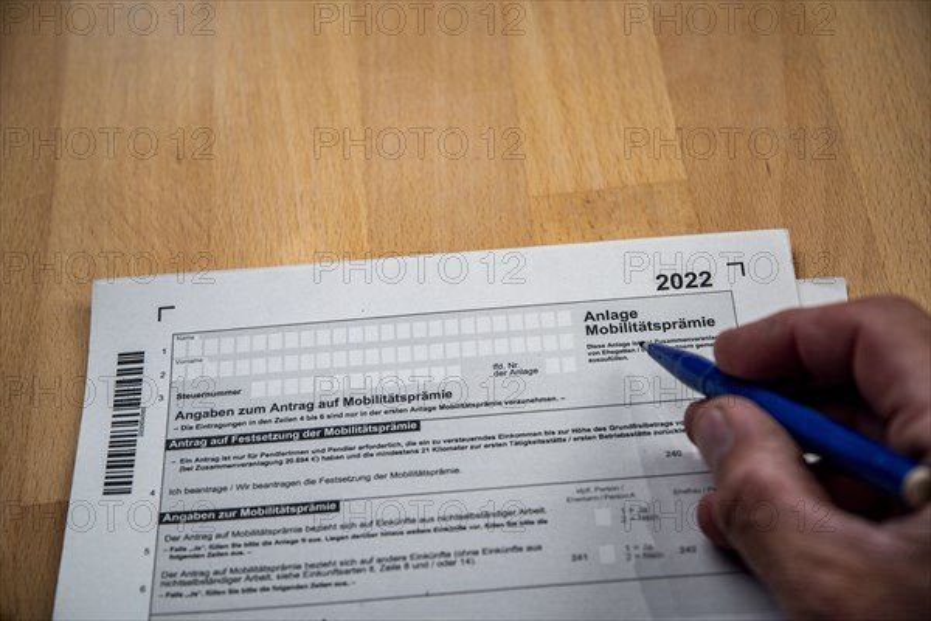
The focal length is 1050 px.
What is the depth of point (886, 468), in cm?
25.0
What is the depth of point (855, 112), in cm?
35.0
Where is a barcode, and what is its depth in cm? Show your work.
Position in the image: (124, 423)
Endpoints: (117, 494), (132, 351)
Apparent size = sqrt((132 - 117)**2 + (494 - 351)**2) = 144 px
Actual size ~ 4.5 cm
Depth = focal length * actual size / apparent size = 1050 * 4.5 / 144 = 32.8 cm
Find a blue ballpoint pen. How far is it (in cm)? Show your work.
Position in the image: (806, 427)
Endpoints: (641, 343), (930, 492)
Apparent size = sqrt((930 - 641)**2 + (492 - 343)**2) = 325 px
Actual size ~ 8.2 cm
Depth = focal length * actual size / apparent size = 1050 * 8.2 / 325 = 26.5 cm
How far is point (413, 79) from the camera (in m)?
0.364
